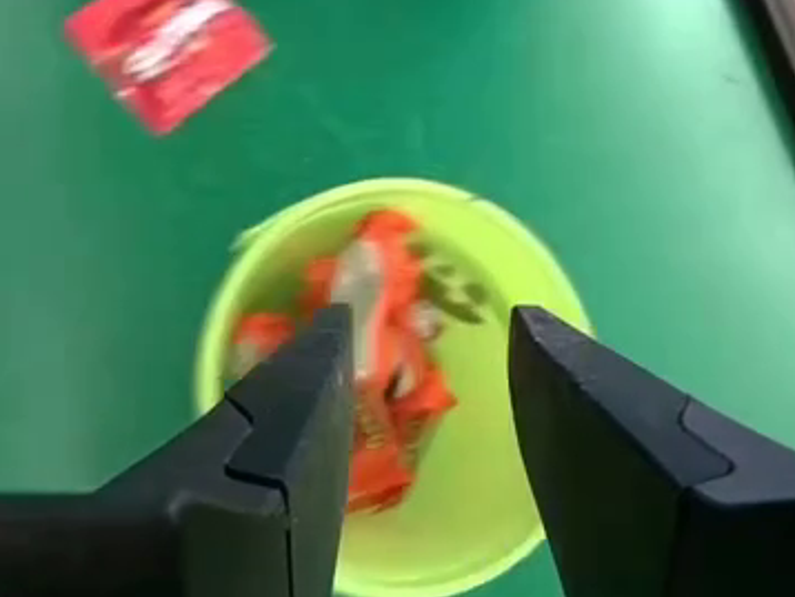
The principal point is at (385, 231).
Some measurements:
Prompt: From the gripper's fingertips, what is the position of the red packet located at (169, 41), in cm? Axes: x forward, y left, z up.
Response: (26.3, 11.8, 11.4)

